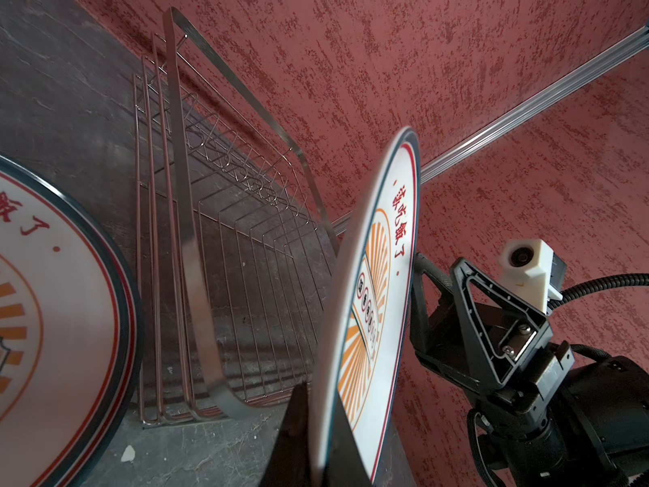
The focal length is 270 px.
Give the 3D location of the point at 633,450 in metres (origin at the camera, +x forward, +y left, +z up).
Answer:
(0.203, -0.219, -0.137)

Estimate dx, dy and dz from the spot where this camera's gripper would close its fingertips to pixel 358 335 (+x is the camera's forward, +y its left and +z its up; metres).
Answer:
(0.055, -0.023, 0.004)

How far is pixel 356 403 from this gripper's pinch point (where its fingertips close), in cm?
6.9

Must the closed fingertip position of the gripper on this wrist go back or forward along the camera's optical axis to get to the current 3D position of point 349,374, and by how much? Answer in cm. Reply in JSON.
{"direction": "forward", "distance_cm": 4.4}

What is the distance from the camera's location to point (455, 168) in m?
0.85

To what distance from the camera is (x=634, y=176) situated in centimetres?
64.8

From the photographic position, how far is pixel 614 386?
221 millimetres

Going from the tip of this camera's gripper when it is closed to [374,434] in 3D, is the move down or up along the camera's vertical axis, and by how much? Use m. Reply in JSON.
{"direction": "down", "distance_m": 0.063}

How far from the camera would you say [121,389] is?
0.16m

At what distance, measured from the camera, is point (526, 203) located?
73.2 cm

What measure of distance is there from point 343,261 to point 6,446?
0.17 metres

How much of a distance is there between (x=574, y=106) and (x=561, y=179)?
20.6cm

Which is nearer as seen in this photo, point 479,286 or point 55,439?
point 55,439

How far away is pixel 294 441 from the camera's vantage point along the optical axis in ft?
0.22

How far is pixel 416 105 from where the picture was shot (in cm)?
66.5

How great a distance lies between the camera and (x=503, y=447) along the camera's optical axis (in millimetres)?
218

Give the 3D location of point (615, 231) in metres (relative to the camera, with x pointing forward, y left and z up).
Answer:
(0.632, -0.646, 0.025)

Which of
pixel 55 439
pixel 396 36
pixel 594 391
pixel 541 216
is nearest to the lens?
pixel 55 439

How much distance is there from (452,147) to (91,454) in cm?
93.9

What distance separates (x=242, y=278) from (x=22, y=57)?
0.969ft

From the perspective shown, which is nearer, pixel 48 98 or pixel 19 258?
pixel 19 258

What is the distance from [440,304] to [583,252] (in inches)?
24.63

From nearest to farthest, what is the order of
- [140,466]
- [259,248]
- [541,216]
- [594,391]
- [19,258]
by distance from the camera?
1. [19,258]
2. [140,466]
3. [594,391]
4. [259,248]
5. [541,216]

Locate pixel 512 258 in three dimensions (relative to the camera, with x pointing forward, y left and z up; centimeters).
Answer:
(26.6, -17.8, -1.3)

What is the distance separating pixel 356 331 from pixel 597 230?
0.79 m

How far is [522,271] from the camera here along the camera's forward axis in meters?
0.25

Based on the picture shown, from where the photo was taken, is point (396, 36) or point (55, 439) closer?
point (55, 439)
